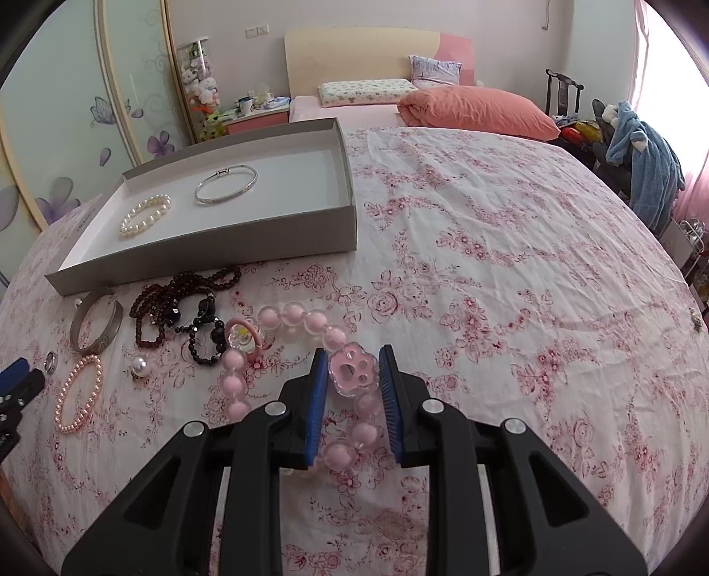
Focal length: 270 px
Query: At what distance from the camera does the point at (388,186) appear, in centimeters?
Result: approximately 22.8 cm
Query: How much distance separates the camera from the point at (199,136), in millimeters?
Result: approximately 1678 mm
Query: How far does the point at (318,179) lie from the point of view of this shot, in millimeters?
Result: approximately 239 mm
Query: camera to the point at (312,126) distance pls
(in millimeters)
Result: approximately 283 mm
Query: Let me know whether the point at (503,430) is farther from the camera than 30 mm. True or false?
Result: true
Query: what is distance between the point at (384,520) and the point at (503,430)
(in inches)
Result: approximately 2.5 in
